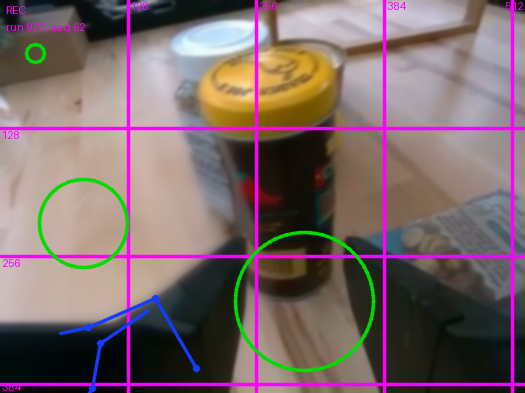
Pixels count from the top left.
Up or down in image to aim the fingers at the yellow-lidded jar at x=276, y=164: Up.
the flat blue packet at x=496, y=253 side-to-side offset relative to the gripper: Right: 9.1cm.
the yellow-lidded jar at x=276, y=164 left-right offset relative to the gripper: Left: 0.7cm.
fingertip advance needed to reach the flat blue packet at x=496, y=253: 4.1cm.
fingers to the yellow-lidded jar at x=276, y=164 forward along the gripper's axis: 2.1cm.
